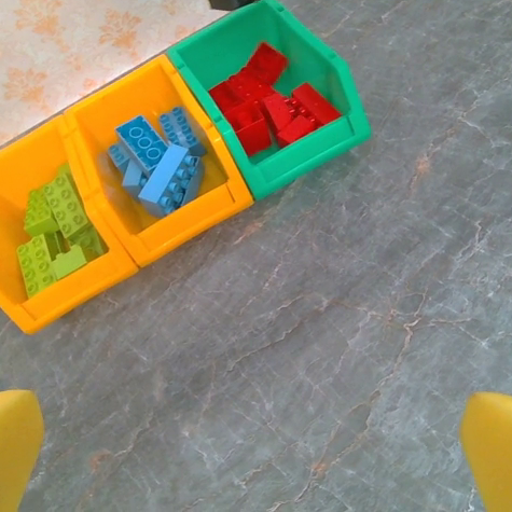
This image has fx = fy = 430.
Q: From the camera's view, if a tape measure were pulled out from the gripper to reach the lime green legos at (55, 227), which way would it extend, right or left?
A: left
Q: Imagine showing someone this image flipped left-to-right; which object would they see farther left, the lime green legos at (55, 227) or the light blue legos at (158, 163)?
A: the light blue legos
Q: Sliding the light blue legos at (158, 163) straight sideways in the image until it meets the red legos at (265, 98), which direction would it travel: right or left?
A: right
Q: In pixel coordinates where y counts downward from the top row, which of the red legos at (265, 98) or the lime green legos at (55, 227) has the smaller y value?
A: the red legos
